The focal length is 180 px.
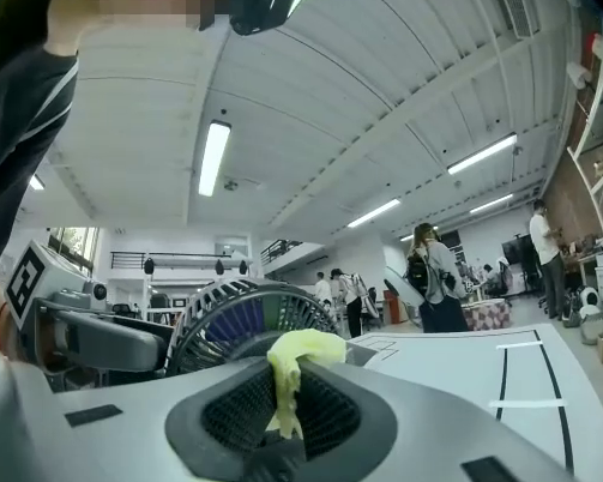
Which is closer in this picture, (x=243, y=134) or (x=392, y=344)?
(x=392, y=344)

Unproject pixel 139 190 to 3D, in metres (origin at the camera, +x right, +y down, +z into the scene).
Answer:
(-2.677, -0.962, 2.370)

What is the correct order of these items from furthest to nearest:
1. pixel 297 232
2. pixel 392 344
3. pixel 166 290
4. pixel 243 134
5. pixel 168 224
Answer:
1. pixel 297 232
2. pixel 168 224
3. pixel 166 290
4. pixel 243 134
5. pixel 392 344

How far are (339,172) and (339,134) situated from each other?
549 millimetres

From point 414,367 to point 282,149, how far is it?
2.65 meters

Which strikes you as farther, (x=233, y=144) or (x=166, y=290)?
(x=166, y=290)

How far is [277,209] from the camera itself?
3871 millimetres

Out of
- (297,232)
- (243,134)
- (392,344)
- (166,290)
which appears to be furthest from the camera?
(297,232)

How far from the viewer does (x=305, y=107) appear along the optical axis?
1.86m

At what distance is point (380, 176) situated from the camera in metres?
3.16

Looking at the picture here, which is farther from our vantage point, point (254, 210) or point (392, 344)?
point (254, 210)

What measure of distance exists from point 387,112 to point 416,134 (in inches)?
25.86

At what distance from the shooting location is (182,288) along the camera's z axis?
9.045ft

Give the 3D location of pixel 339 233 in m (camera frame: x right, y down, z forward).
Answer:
(1.106, -0.234, 5.222)

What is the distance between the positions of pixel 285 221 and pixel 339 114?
2.69 meters

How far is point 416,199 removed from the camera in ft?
13.00

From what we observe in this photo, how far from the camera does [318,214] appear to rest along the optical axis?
13.986 feet

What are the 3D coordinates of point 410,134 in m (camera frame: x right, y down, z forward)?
(1.557, -1.543, 2.276)

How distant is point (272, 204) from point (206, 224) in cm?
157.9

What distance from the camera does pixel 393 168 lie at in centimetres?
296.4

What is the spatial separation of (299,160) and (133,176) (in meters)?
2.57

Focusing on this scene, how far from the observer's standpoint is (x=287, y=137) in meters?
2.23

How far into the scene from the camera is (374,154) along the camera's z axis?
2.64m
